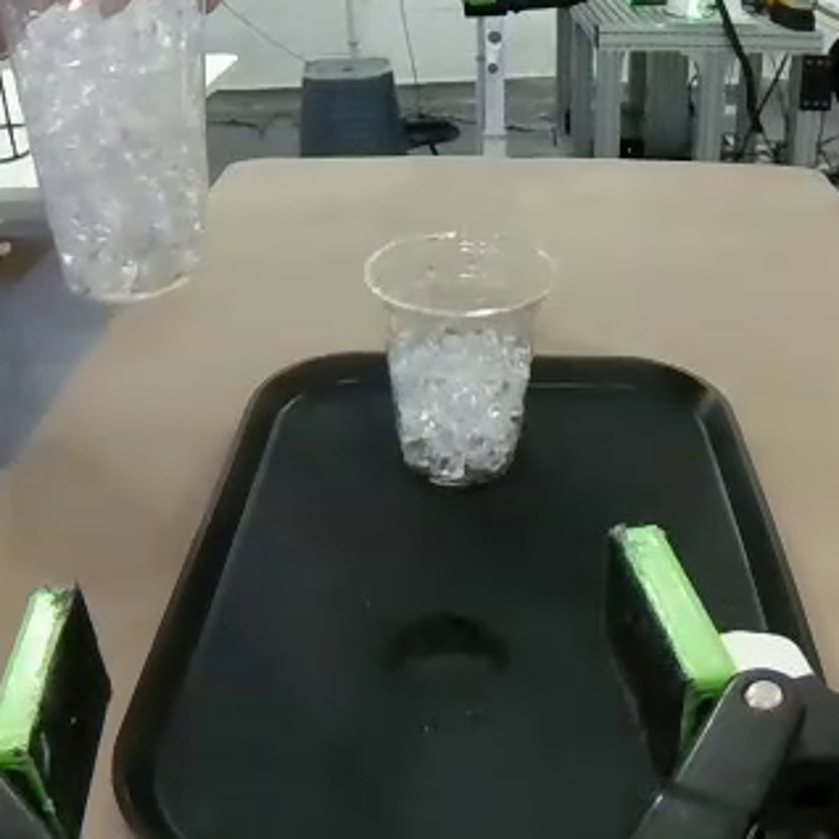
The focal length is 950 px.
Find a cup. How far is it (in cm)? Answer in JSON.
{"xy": [460, 375], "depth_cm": 42.9}
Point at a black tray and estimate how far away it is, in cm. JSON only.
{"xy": [378, 705], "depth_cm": 35.0}
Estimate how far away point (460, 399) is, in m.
0.44
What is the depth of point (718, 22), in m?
2.17
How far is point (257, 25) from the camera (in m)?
3.88
